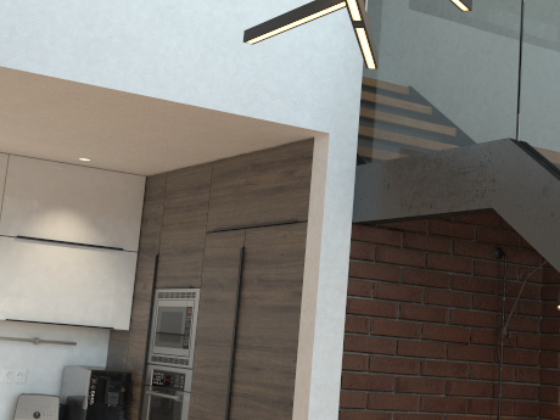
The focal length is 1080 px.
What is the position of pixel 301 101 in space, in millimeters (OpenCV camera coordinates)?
(97, -494, 4896)

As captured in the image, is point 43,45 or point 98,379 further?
point 98,379

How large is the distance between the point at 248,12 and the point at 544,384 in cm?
240

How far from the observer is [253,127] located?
497 centimetres

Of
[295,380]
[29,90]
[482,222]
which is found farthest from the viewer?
[482,222]

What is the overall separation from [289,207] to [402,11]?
108 centimetres

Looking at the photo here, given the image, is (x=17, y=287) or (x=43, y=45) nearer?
(x=43, y=45)

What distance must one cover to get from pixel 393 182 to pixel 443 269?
71 centimetres

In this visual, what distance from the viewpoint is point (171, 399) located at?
6568 millimetres

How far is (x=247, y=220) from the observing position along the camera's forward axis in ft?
18.2

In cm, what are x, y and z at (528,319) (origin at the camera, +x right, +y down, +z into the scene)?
(127, 56, 550)

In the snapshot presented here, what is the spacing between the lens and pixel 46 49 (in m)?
4.30

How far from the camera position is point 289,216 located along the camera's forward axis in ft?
17.0

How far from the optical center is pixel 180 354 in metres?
5.98

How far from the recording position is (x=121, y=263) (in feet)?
21.8

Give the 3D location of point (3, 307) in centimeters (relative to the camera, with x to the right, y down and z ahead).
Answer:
(-157, 55, 626)

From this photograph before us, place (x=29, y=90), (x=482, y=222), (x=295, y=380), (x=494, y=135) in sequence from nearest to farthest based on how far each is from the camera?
1. (x=494, y=135)
2. (x=29, y=90)
3. (x=295, y=380)
4. (x=482, y=222)

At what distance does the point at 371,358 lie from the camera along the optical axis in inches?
197

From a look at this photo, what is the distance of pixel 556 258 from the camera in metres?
3.83

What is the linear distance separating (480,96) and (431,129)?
12.8 inches

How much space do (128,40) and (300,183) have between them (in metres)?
1.13

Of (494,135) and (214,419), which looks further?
(214,419)

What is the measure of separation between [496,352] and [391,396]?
2.20 feet
